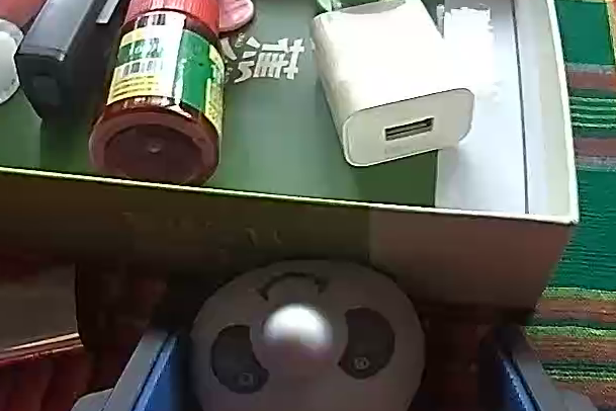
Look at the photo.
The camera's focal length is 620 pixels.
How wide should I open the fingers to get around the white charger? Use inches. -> Probably around 1.2 inches.
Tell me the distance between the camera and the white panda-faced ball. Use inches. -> Roughly 4.2 inches from the viewpoint.
